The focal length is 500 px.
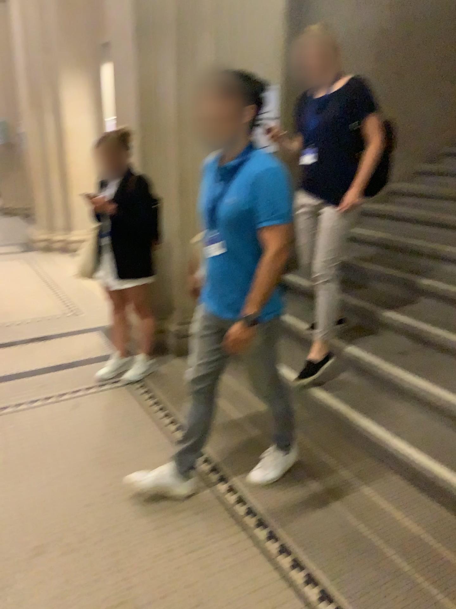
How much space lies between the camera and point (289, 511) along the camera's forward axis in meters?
2.08

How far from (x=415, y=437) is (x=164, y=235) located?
1926 millimetres

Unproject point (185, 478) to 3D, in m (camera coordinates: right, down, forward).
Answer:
(-0.18, 0.79, 2.21)

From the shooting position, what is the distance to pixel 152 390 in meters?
3.09

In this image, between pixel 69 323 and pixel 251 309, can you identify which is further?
pixel 69 323

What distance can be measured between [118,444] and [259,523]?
2.85 feet

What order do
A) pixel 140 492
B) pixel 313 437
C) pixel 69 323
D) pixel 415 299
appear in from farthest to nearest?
1. pixel 69 323
2. pixel 415 299
3. pixel 313 437
4. pixel 140 492

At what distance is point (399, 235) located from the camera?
3.82 metres

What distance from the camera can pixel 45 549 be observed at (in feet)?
6.18

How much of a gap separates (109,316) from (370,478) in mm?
2674

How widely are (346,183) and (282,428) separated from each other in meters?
1.36

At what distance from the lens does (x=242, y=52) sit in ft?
10.6

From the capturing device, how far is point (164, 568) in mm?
1791

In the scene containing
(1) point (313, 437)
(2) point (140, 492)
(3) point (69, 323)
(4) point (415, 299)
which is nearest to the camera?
(2) point (140, 492)

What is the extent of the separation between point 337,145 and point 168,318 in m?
1.51

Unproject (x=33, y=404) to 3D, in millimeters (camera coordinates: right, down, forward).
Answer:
(-1118, 614, 2906)

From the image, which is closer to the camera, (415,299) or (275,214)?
(275,214)

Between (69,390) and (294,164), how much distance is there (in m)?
1.89

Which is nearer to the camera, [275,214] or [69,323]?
[275,214]

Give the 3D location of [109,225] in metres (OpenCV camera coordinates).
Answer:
(-0.68, -0.42, 2.92)

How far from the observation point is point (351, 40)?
4.07 m

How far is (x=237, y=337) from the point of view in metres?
2.03

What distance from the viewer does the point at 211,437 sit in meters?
2.52
